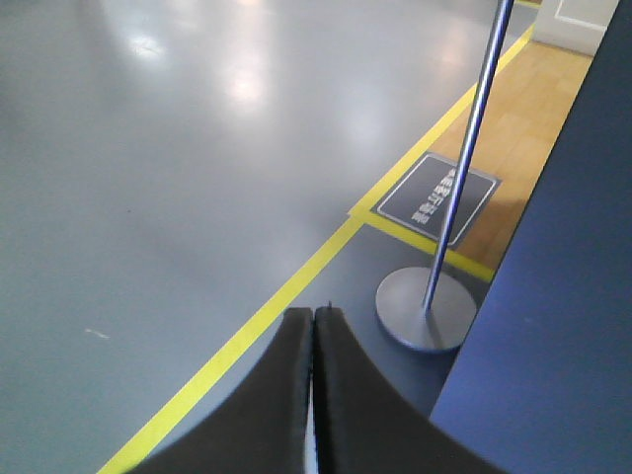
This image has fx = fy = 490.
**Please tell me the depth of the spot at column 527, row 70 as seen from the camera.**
Approximately 2.382 meters.

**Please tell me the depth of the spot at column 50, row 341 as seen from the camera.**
Approximately 1.246 meters.

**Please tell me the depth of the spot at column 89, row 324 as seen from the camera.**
Approximately 1.286 meters.

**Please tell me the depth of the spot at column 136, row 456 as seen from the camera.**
Approximately 1.061 meters.

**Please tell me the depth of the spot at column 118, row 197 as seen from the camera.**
Approximately 1.654 meters.

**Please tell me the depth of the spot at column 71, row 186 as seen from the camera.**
Approximately 1.697 meters.

